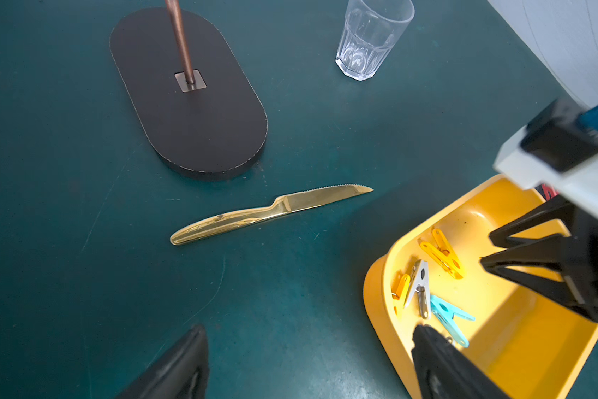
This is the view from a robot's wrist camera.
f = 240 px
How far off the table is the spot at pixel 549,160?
roughly 15.3cm
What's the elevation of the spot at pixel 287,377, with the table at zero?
roughly 0.0cm
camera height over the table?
roughly 23.0cm
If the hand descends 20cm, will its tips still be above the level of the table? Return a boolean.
false
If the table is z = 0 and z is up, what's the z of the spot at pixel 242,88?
roughly 1.8cm
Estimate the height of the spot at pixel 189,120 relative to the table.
roughly 1.7cm
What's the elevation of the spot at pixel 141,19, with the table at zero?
roughly 1.7cm
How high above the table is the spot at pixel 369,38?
roughly 5.5cm
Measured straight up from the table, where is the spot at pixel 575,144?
roughly 16.5cm
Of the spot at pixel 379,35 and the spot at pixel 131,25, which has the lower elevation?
the spot at pixel 131,25
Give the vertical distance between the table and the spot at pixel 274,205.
roughly 0.0cm
